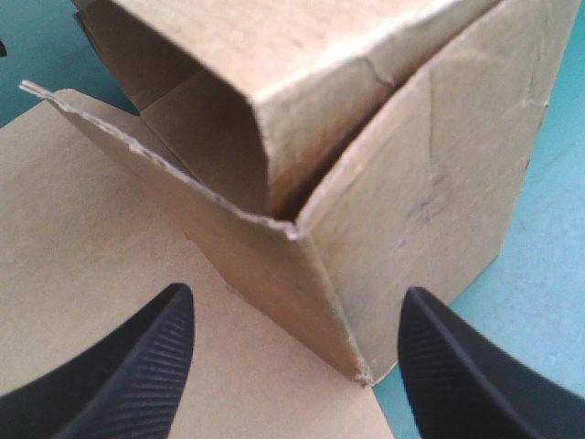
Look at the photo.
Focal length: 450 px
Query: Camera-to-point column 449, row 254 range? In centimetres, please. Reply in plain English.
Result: From the look of it, point column 449, row 254 is 17.9 cm from the camera.
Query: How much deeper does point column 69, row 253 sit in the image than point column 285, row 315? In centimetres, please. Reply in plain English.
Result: Point column 69, row 253 is farther from the camera than point column 285, row 315 by 11.8 cm.
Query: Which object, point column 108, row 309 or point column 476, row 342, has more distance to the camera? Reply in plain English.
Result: Depth comparison of point column 108, row 309 and point column 476, row 342: the farther is point column 108, row 309.
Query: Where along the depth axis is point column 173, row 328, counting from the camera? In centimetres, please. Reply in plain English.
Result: From the lens, point column 173, row 328 is about 10.3 cm away.
